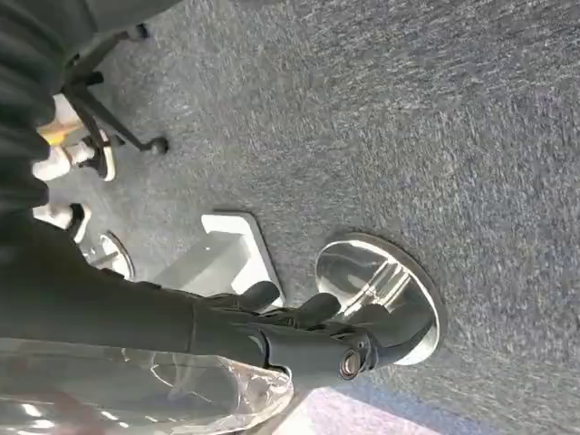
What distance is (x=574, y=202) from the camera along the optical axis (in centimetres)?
52.5

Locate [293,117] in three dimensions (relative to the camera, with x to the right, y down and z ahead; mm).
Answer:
(7, -207, 813)

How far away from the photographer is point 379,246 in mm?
790

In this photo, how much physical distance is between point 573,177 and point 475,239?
183 millimetres

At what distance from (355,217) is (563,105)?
0.424 m

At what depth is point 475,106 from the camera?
56.1 centimetres

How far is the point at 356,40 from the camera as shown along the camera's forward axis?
25.35 inches

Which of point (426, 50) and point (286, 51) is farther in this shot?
point (286, 51)

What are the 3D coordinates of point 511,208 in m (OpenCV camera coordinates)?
(0.343, -0.013, 0.588)

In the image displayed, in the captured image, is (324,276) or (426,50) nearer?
(426,50)

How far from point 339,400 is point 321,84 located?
0.938 metres

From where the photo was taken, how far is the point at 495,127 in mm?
554

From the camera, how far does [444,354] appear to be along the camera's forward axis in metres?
0.820

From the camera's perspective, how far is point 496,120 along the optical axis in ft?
1.801

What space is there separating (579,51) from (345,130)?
1.240 ft

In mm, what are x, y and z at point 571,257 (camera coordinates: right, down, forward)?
(419, 60, 559)

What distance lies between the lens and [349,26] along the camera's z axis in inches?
25.25

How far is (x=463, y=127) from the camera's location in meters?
0.585

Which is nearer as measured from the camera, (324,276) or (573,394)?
(573,394)

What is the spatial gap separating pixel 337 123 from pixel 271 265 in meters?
0.503

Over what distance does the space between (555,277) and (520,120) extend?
0.834ft
